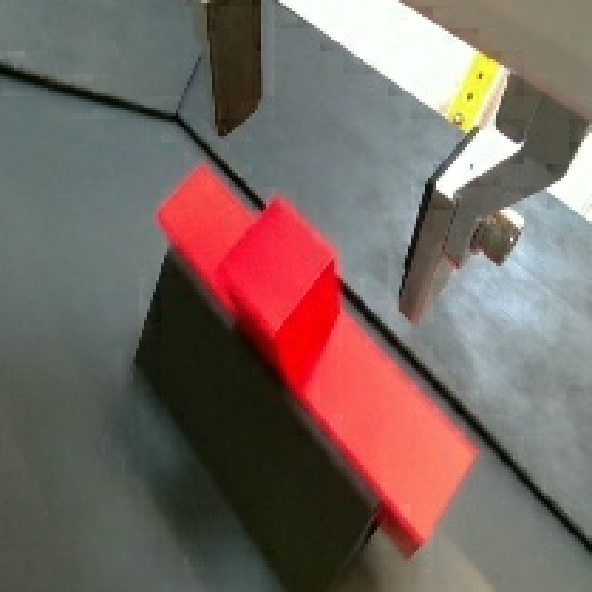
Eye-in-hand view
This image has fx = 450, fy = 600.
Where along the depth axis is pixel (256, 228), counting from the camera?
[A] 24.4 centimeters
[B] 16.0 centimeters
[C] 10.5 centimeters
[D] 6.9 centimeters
B

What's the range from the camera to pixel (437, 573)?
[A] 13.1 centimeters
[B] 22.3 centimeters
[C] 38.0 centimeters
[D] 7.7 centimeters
B

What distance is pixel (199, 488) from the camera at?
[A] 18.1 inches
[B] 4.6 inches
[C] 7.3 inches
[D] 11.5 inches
C

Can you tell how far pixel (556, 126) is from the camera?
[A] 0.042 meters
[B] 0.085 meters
B

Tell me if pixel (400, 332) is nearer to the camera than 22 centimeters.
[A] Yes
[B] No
B

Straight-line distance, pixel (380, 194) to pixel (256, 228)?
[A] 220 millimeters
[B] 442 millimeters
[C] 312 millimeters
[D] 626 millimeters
C

